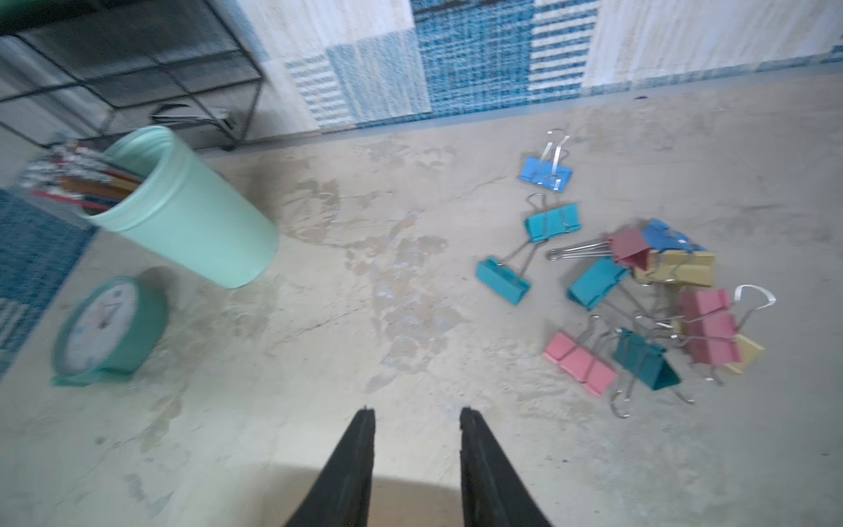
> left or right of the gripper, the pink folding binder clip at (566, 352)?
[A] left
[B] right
B
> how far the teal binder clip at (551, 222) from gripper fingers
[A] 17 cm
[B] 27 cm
B
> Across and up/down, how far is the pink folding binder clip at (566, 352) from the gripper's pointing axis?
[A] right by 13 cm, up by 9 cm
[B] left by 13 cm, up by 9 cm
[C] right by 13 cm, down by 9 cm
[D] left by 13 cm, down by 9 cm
C
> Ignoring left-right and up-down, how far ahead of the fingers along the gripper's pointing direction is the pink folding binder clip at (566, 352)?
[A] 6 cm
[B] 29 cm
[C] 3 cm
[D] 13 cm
D
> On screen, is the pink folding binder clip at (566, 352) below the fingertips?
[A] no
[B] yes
A
